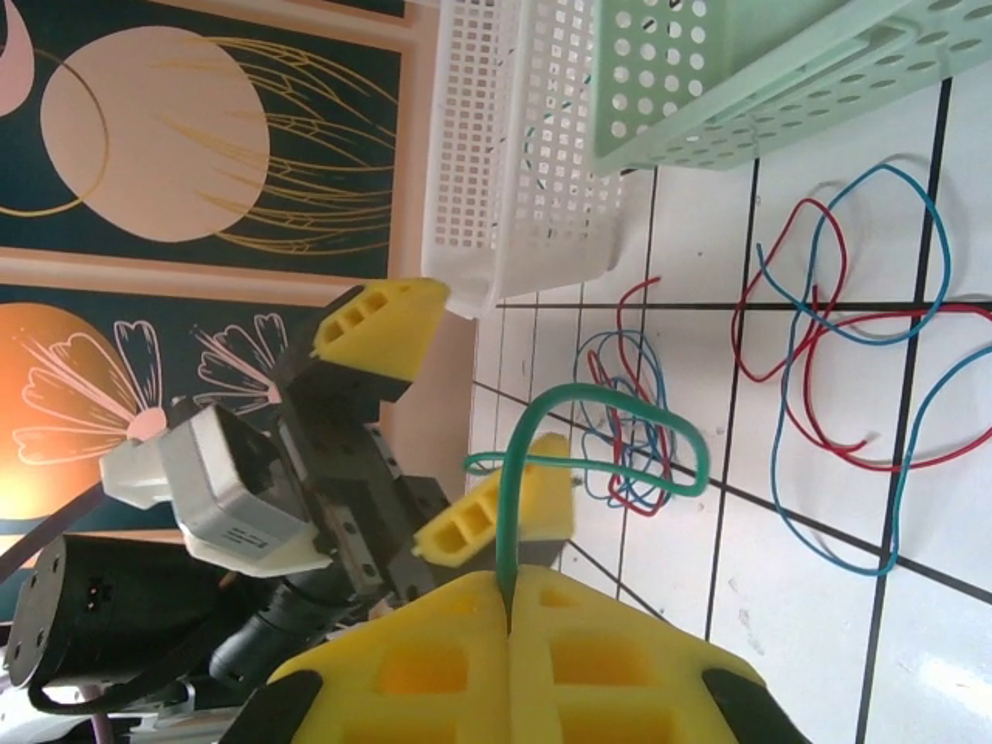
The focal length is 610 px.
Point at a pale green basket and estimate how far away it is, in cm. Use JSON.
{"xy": [738, 92], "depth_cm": 21.9}
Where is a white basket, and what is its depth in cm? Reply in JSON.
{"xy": [518, 220], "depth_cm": 40.4}
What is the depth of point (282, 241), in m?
0.803
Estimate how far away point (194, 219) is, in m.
0.768
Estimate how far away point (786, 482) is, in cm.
29.6
